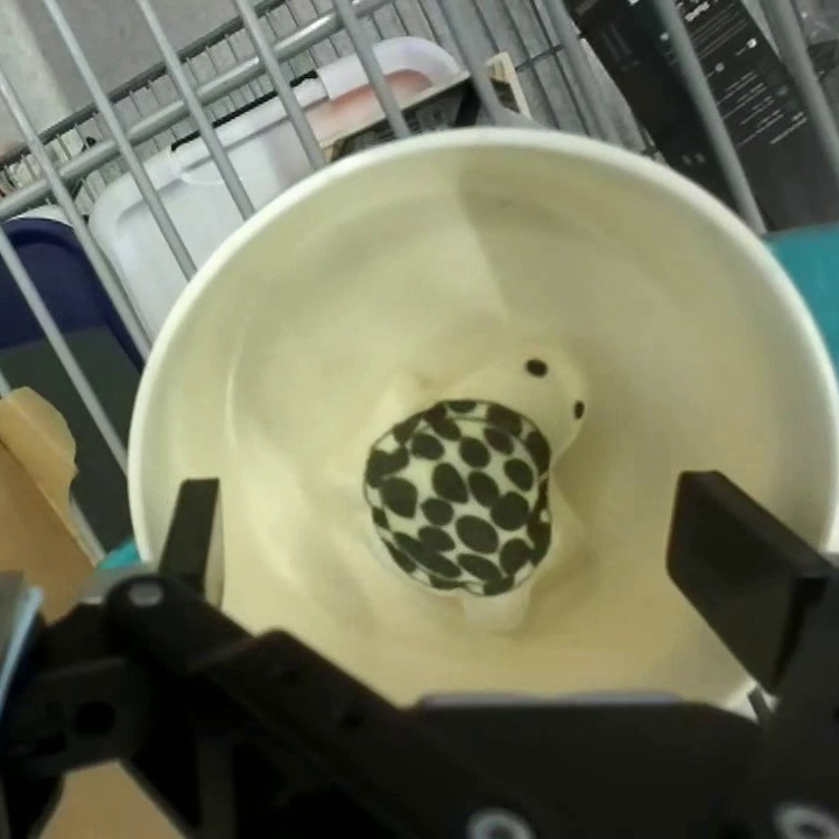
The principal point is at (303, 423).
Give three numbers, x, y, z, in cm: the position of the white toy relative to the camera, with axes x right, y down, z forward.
[3.9, 1.9, 20.3]
